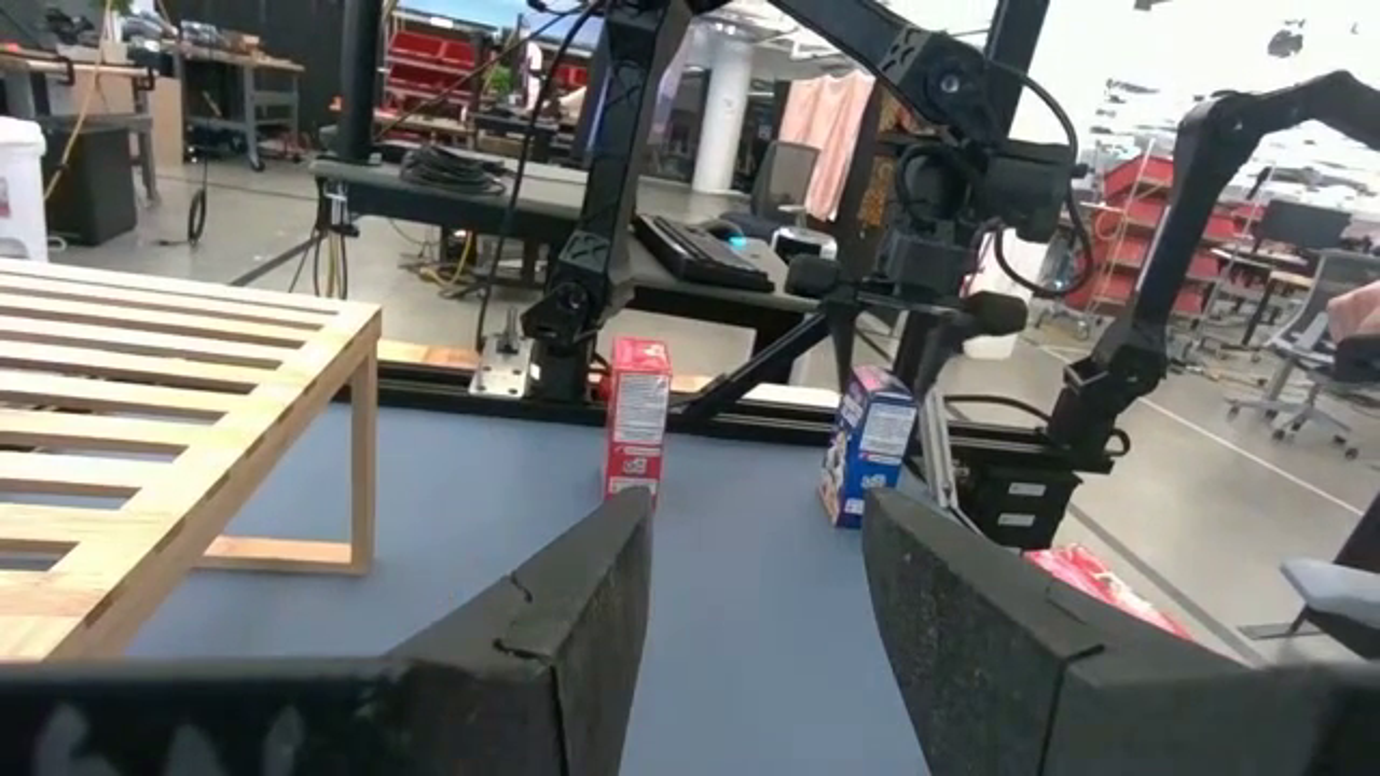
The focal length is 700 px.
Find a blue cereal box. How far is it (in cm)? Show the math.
Location: (874, 421)
Edge pixels: (842, 527), (890, 373)
Apparent span = sqrt((890 - 842)^2 + (527 - 373)^2) = 161 px
Physical span: about 13.5 cm
Distance from the camera = focal length * physical span / apparent span = 700 * 13.5 / 161 = 58.7 cm
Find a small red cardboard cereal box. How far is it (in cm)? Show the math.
Location: (639, 365)
Edge pixels: (609, 415), (665, 418)
Apparent span = sqrt((665 - 609)^2 + (418 - 415)^2) = 56 px
Physical span: about 4.1 cm
Distance from the camera = focal length * physical span / apparent span = 700 * 4.1 / 56 = 51.2 cm
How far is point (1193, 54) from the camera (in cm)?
430.8
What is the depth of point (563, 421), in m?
0.678
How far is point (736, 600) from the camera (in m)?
0.474
